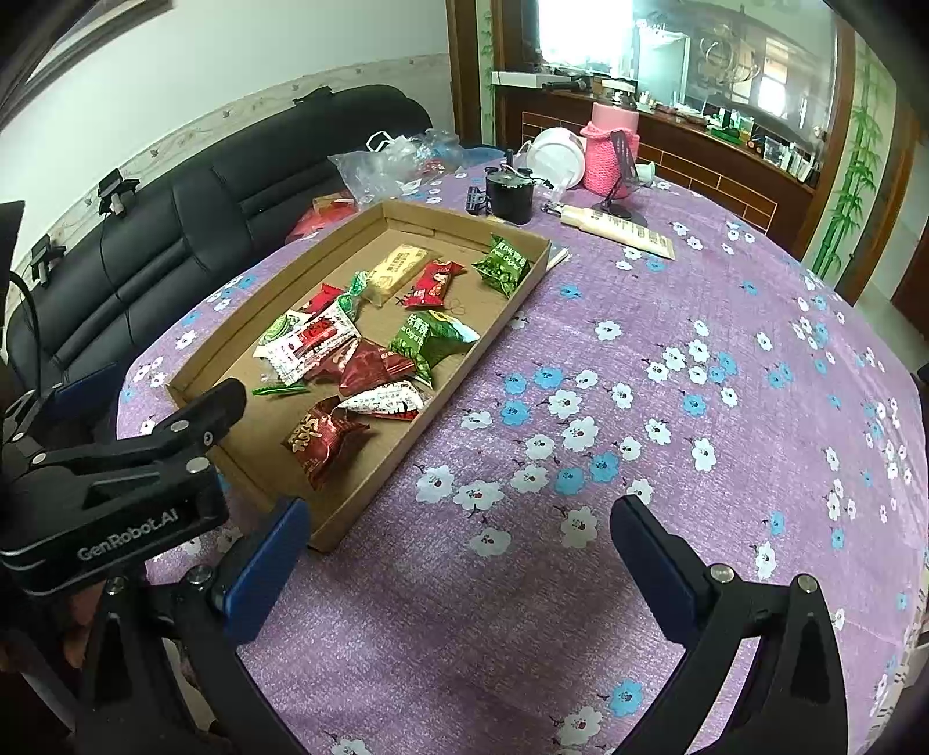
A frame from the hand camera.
**Question:** What's the camera's distance to the green snack packet at (504,268)? Roughly is fine.
**Answer:** From the lens, the green snack packet at (504,268) is about 28 cm away.

**Question:** Give me the width of the green snack packet at (504,268), please. Roughly is fine.
**Answer:** The green snack packet at (504,268) has a width of 3 cm.

**Question:** I'm wondering how far the green snack packet at (504,268) is from the red snack packet at (317,439). Roughly is fine.
**Answer:** The 3D distance between the red snack packet at (317,439) and the green snack packet at (504,268) comes to 19 cm.

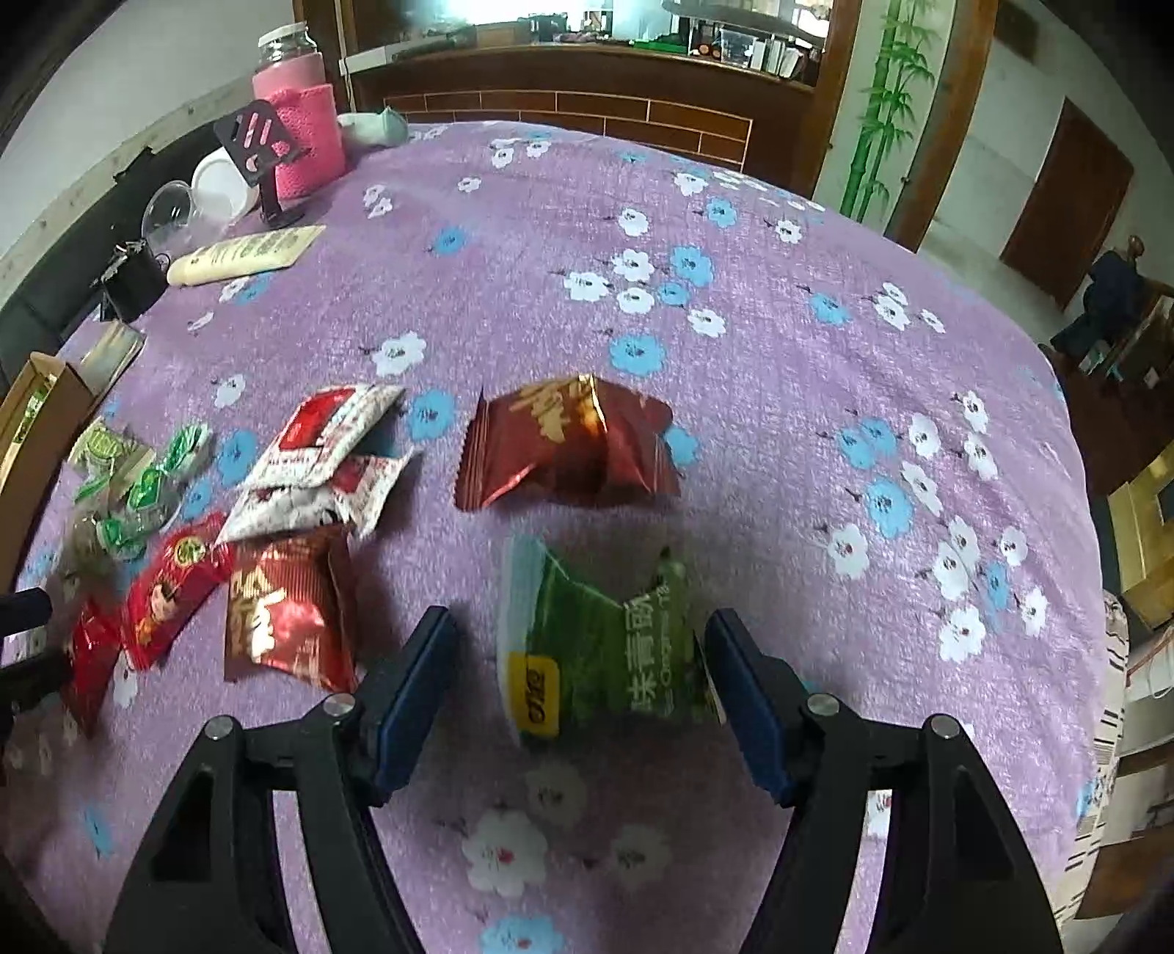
**Question:** What's the camera's distance to the dark red packet at (291,588)? Roughly is fine.
**Answer:** From the lens, the dark red packet at (291,588) is about 9 cm away.

**Question:** Give me the width of the red snack packet at (580,439), please. Roughly is fine.
**Answer:** The red snack packet at (580,439) has a width of 4 cm.

**Question:** I'm wondering how far the red snack packet at (580,439) is from the dark red packet at (291,588). Roughly is fine.
**Answer:** The 3D distance between the dark red packet at (291,588) and the red snack packet at (580,439) comes to 8 cm.

